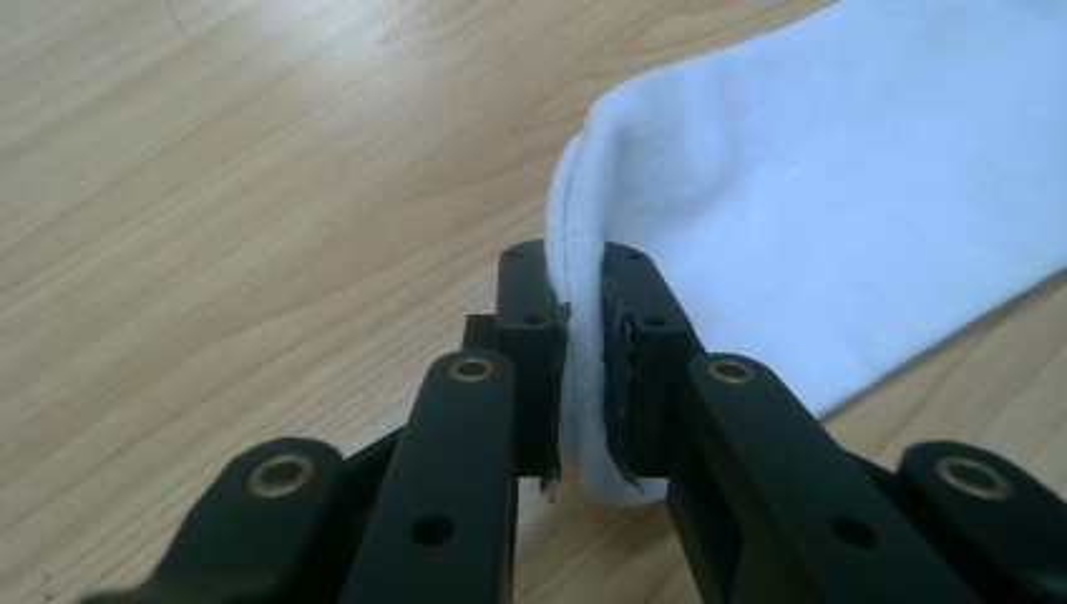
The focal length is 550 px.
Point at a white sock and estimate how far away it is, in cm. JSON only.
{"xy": [824, 167], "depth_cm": 12.4}
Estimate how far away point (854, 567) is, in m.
0.05
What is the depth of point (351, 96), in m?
0.16
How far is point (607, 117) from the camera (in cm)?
11.5
